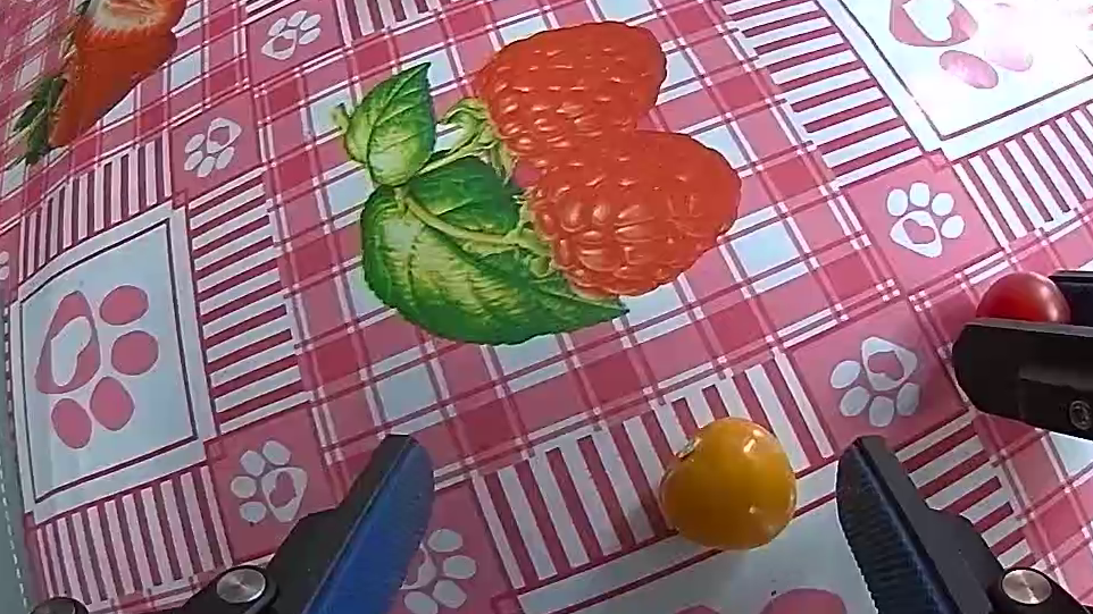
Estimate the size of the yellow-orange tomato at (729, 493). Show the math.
True span ≈ 2.3 cm
Edge pixels: (689, 541), (776, 439)
Span in the image = sqrt((776 - 689)^2 + (541 - 439)^2) = 134 px
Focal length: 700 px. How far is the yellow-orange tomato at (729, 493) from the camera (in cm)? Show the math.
Depth = focal length * true span / span in the image = 700 * 2.3 / 134 = 12.0 cm
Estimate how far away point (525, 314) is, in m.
0.143
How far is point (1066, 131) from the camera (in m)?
0.158
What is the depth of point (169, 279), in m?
0.150
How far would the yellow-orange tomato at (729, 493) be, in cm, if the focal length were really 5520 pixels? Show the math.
Depth = focal length * true span / span in the image = 5520 * 2.3 / 134 = 94.7 cm
